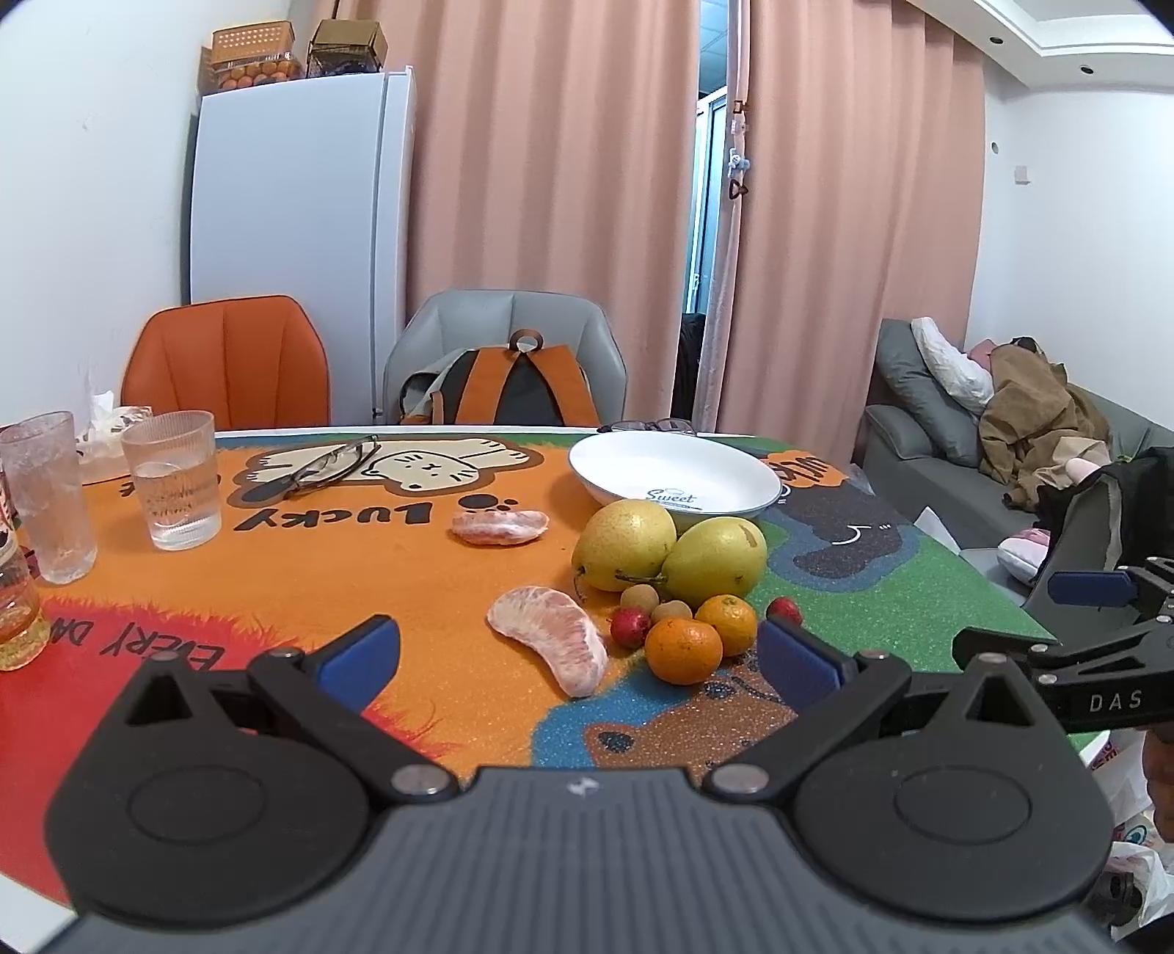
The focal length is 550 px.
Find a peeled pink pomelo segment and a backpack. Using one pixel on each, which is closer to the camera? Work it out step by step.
Peeled pink pomelo segment: pixel (540, 617), depth ~ 31.7 cm
Backpack: pixel (483, 385), depth ~ 93.1 cm
Compare the depths: 31.7 < 93.1
Closer: peeled pink pomelo segment
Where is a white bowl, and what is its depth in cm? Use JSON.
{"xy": [698, 478], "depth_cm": 55.8}
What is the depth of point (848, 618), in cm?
36.0
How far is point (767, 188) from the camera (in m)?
1.587
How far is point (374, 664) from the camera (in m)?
0.116
